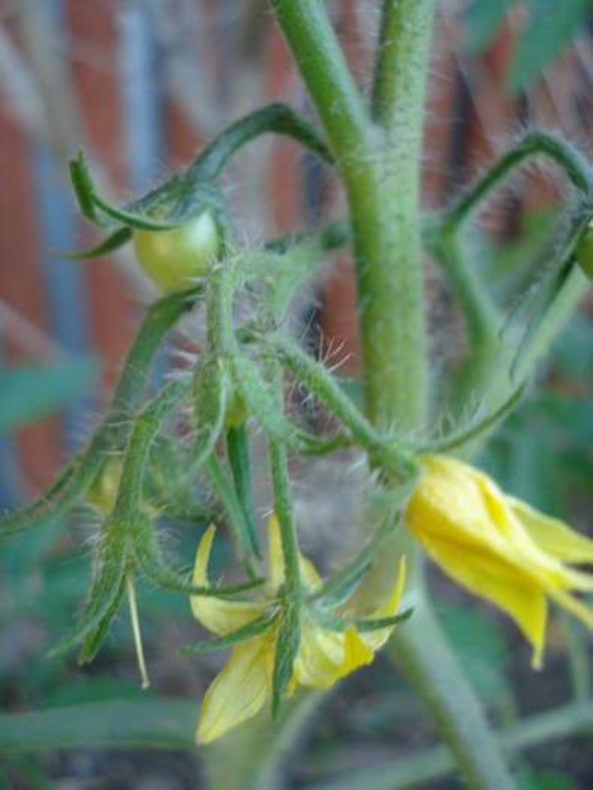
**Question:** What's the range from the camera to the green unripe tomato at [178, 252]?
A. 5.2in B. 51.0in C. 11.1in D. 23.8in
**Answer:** A

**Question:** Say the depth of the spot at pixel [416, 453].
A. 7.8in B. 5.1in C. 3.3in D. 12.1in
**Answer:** B

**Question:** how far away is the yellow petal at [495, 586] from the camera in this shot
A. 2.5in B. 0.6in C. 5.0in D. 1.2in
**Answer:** C

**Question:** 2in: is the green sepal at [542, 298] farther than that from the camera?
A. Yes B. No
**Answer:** A

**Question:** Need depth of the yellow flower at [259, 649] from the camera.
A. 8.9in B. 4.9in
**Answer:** B

